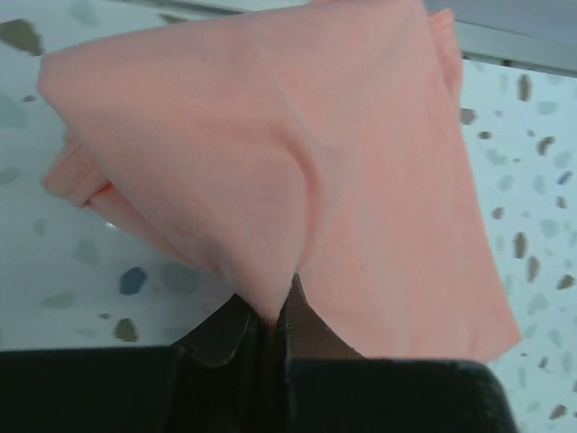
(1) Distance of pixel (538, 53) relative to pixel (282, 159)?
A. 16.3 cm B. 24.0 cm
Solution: B
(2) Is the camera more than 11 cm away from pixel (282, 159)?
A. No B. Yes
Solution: B
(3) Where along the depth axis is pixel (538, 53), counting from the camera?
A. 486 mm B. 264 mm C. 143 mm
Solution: B
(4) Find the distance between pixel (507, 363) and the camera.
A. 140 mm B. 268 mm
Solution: B
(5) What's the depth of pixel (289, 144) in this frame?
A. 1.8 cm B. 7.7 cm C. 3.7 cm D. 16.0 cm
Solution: D
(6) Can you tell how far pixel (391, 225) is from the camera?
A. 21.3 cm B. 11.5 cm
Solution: A
